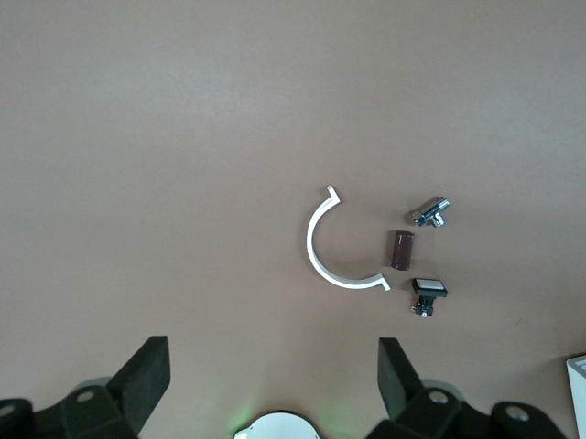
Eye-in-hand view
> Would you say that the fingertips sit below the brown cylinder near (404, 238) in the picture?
yes
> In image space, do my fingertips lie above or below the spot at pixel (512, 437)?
above
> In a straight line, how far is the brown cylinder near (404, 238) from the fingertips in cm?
44.9
